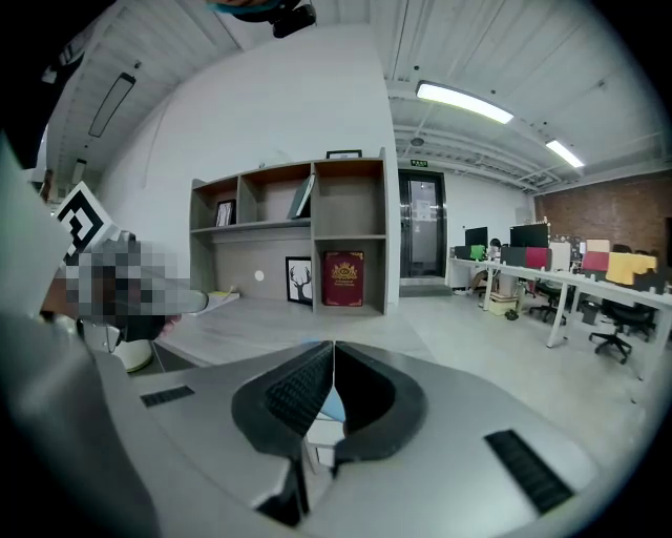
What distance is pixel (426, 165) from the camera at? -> About 242.7 centimetres.
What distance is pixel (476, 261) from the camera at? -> About 219.2 centimetres.
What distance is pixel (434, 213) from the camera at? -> About 308.1 centimetres.
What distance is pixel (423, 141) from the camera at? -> About 184.4 centimetres.
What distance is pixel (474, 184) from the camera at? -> About 274.4 centimetres.
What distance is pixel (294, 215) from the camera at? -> About 48.6 centimetres.
